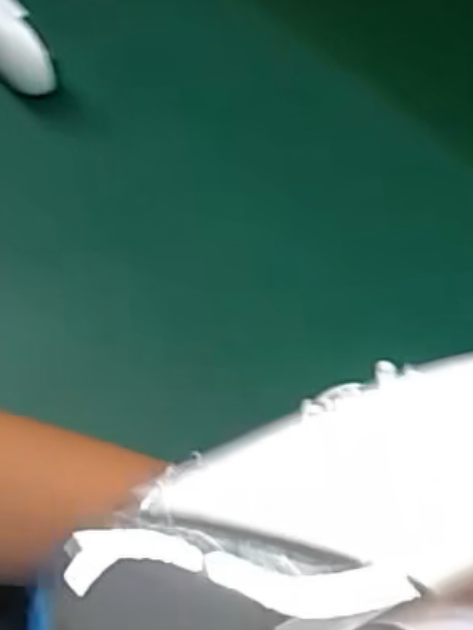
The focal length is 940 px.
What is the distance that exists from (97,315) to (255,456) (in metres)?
0.59

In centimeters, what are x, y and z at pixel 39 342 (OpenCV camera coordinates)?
(-17.0, 2.5, 81.1)

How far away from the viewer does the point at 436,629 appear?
34.7cm

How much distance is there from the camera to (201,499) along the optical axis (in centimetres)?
21.0

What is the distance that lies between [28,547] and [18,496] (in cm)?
2.6

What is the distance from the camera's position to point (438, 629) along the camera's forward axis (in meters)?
0.35

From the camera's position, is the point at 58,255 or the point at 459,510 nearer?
the point at 459,510

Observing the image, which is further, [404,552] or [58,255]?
[58,255]

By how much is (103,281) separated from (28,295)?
0.209ft

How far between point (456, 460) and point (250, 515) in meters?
0.05

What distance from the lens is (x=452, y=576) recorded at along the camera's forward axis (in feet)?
0.66

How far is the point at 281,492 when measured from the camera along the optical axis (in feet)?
0.68

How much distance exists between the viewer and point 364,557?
0.20m

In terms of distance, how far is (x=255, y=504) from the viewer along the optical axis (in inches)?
8.12

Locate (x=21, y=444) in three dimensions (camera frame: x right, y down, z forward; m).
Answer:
(-0.101, 0.061, 0.437)

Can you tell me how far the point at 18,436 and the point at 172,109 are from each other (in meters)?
0.33

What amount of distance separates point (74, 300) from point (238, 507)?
59.7cm

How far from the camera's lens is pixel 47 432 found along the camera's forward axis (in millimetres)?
439

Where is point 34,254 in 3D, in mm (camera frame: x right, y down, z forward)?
(-162, -47, 760)

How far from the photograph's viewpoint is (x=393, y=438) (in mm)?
218
